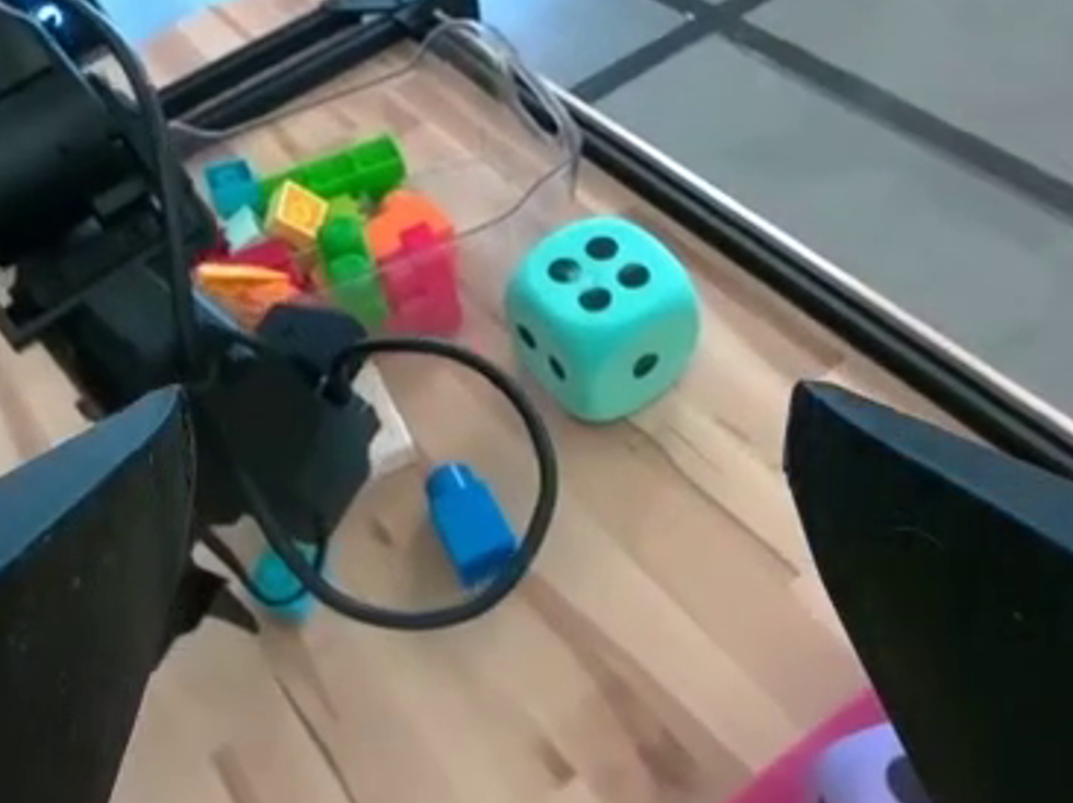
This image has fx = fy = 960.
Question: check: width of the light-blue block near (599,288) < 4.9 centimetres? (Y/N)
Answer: N.

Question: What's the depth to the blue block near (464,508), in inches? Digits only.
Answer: 18.9

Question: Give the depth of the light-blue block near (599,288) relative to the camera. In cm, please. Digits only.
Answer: 49.9

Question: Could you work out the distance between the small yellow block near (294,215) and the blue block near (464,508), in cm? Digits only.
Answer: 22.7

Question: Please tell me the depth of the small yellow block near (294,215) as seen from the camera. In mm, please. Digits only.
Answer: 609

